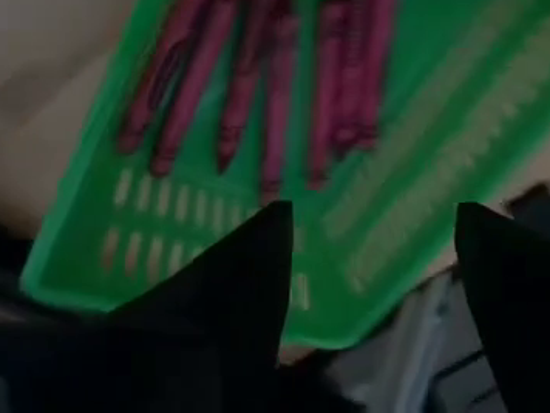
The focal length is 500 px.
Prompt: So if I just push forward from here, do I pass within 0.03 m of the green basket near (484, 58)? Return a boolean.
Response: false

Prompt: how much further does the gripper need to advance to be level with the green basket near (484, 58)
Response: 0.067 m

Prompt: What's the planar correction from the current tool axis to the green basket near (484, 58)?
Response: right: 0.040 m and up: 0.024 m

